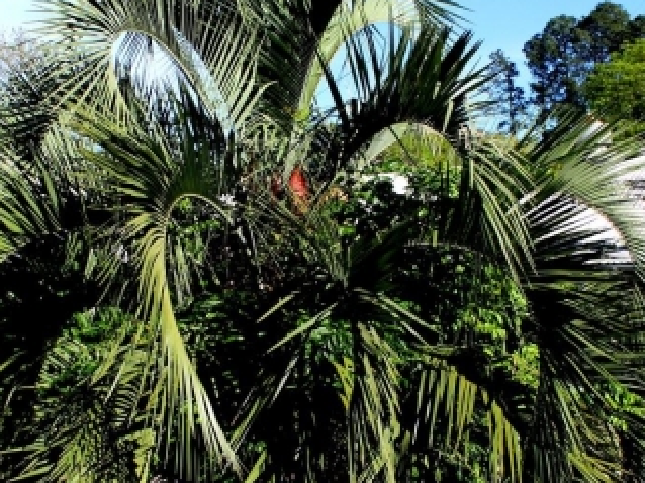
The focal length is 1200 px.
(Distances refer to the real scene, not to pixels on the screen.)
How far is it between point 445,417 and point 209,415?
1.34 metres

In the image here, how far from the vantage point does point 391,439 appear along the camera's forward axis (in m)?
5.83

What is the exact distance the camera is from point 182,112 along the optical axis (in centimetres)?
622

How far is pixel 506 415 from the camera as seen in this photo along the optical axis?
594 centimetres

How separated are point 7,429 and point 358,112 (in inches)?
100

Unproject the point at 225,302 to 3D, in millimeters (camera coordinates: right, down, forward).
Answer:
(-510, 318, 6298)

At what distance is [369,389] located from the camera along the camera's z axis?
5472 millimetres

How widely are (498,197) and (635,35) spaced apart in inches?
2086

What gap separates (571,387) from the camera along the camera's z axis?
5.79m

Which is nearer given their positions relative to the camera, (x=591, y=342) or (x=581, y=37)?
(x=591, y=342)

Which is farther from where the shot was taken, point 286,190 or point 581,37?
point 581,37

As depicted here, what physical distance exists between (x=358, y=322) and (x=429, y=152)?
5.14 feet

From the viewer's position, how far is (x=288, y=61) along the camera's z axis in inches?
284

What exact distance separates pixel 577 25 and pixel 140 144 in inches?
2304

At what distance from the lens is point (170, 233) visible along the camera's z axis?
20.0ft

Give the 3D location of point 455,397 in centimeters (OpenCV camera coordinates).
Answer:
(64, 75, 583)

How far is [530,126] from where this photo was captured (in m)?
6.29

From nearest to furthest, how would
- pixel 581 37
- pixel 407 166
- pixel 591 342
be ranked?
1. pixel 591 342
2. pixel 407 166
3. pixel 581 37

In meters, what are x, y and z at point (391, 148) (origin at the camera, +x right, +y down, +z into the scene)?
(0.41, -0.56, 7.23)

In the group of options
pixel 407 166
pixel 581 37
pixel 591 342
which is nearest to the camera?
pixel 591 342

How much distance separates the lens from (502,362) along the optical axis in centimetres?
644

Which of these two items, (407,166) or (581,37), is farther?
(581,37)

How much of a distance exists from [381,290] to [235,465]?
1089mm
